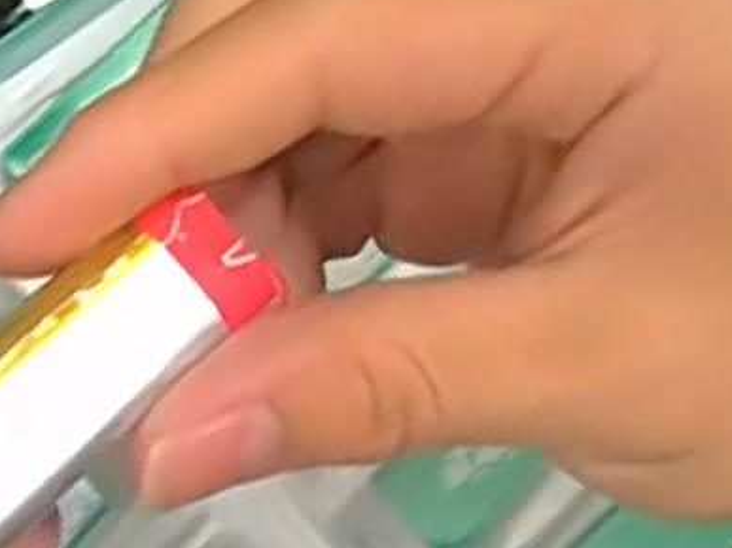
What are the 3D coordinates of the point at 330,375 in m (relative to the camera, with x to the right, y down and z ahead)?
(-0.004, 0.011, 0.161)

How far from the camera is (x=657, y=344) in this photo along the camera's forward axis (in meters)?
0.164

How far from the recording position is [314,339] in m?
0.162

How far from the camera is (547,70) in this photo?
15.9 cm

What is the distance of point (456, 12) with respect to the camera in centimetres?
15.8

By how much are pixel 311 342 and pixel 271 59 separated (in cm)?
3.1

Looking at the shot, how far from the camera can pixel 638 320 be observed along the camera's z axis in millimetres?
164

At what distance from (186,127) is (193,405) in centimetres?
3.0

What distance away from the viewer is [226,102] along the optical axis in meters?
0.157

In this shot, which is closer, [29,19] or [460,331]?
[460,331]

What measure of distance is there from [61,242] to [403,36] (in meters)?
0.044

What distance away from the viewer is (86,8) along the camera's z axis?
35.8 centimetres

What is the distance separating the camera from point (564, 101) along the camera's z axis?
16.1cm

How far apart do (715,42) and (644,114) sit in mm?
11

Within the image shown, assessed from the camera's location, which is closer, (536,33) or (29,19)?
(536,33)

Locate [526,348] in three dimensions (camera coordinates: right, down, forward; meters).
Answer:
(0.018, 0.008, 0.164)

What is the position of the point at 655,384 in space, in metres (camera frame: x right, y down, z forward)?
(0.033, 0.012, 0.164)

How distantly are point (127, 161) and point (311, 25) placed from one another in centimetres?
2.5

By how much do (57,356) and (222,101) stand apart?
3.2 cm

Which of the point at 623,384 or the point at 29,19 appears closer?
the point at 623,384

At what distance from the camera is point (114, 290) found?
15.9 cm
